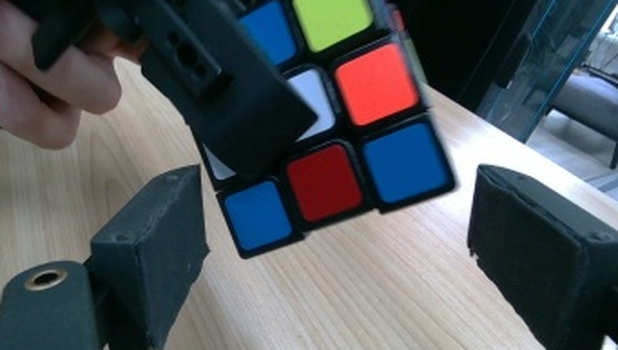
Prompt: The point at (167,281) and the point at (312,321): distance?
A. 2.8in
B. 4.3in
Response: B.

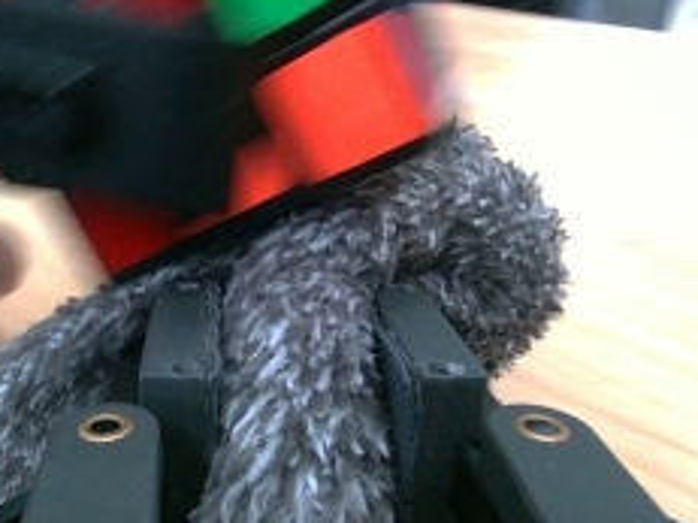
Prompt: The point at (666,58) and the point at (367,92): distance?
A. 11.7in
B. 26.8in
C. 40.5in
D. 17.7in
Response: D.

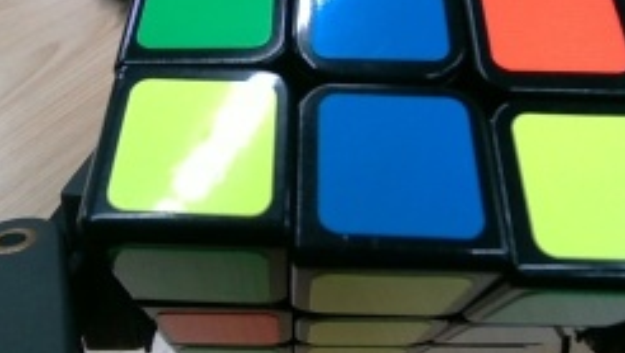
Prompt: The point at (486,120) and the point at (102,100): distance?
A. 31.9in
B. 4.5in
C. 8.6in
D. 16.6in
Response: C.

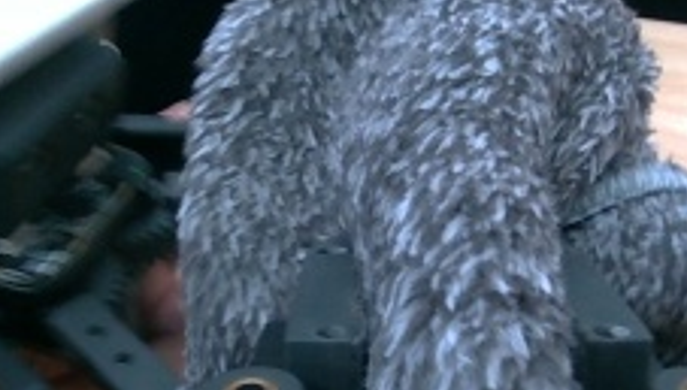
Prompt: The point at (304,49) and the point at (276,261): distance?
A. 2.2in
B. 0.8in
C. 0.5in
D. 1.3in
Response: D.

